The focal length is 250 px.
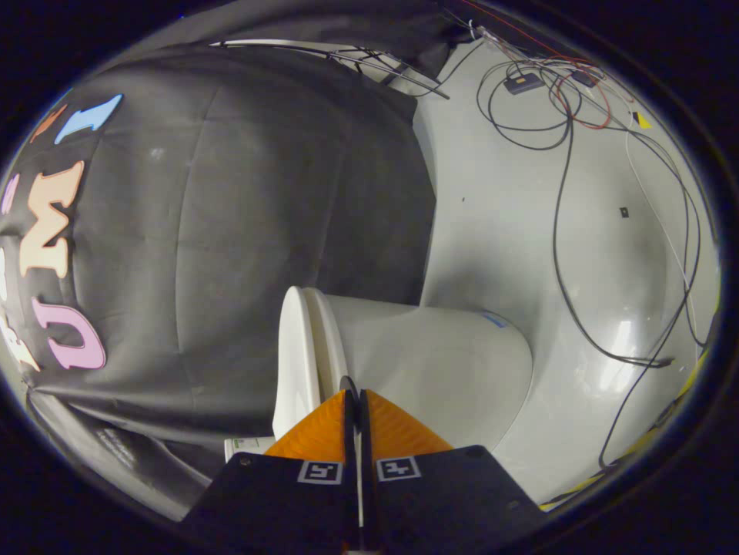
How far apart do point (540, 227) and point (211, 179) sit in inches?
22.65

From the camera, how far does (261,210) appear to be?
42.8 cm

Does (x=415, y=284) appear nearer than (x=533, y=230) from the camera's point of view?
No

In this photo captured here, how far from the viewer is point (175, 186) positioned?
0.349 meters

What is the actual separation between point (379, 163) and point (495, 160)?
256mm

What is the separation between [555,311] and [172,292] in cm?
67.7

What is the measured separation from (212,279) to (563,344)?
23.76 inches

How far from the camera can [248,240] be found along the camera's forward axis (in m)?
0.434

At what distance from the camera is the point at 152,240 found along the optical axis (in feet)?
1.177

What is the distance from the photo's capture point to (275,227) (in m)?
0.445

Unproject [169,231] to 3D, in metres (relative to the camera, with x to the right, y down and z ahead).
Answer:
(-0.400, -0.110, 0.370)

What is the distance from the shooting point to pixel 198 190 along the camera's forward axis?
371mm

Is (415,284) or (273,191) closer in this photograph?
(273,191)

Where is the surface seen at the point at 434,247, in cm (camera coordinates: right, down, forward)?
(14.4, -7.7, 53.2)

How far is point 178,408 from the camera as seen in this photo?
0.454m

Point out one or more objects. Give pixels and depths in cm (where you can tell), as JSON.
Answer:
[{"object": "black cloth wall", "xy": [244, 216], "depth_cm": 41.9}, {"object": "pale grey floor", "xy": [513, 216], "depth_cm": 33.0}, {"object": "toilet", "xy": [444, 362]}]

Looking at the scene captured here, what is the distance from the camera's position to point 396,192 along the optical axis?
51.8 cm

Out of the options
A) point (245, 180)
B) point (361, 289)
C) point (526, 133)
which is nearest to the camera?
point (526, 133)
